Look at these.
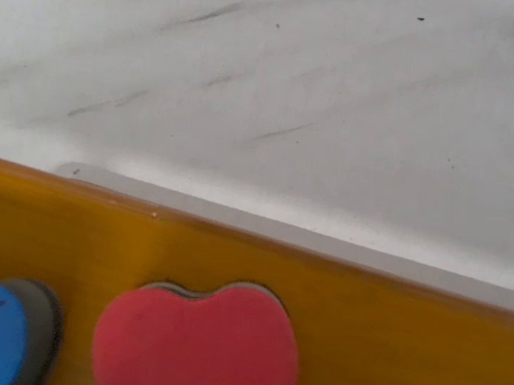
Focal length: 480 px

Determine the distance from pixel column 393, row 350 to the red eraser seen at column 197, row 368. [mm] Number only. 50
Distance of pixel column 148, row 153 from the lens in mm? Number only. 260
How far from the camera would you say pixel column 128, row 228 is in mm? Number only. 114
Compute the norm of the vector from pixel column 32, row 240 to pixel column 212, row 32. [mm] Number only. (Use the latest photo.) 185
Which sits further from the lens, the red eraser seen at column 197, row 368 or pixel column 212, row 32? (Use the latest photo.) pixel column 212, row 32
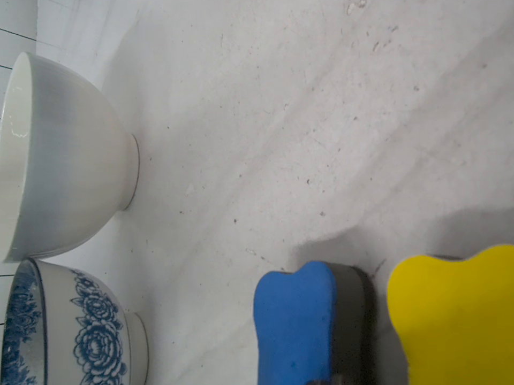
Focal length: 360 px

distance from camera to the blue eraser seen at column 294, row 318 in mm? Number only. 104
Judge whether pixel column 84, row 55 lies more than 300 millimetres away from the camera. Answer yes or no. Yes.
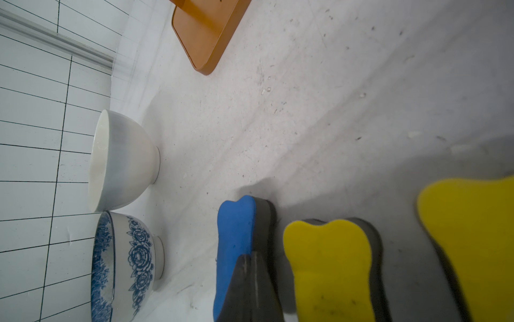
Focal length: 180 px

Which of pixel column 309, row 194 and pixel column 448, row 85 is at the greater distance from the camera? pixel column 309, row 194
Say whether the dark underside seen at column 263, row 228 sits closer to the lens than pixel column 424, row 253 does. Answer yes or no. No.
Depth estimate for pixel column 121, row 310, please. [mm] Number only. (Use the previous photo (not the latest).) 223
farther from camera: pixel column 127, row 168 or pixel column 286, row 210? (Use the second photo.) pixel column 127, row 168
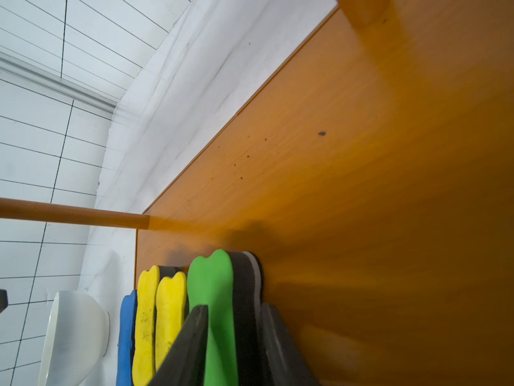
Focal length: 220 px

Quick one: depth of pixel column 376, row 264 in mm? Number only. 78
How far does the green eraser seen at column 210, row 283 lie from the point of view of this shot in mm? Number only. 100
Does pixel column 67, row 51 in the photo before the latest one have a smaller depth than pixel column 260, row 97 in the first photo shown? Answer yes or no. No.
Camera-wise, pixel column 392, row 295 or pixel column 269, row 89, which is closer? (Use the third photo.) pixel column 392, row 295
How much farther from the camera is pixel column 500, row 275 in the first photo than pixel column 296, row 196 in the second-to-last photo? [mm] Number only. 151
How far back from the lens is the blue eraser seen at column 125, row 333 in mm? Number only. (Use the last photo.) 161
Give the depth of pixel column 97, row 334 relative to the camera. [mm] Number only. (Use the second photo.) 198
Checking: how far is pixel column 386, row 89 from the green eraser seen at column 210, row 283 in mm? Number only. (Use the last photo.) 105
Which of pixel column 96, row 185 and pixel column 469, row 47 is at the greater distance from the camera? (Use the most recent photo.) pixel column 96, row 185
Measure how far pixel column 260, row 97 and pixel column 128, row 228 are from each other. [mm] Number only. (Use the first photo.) 166
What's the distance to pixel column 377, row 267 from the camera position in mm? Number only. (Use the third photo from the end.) 109
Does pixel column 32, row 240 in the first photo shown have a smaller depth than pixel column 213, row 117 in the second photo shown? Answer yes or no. Yes.
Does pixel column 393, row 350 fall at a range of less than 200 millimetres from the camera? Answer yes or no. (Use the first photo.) Yes.
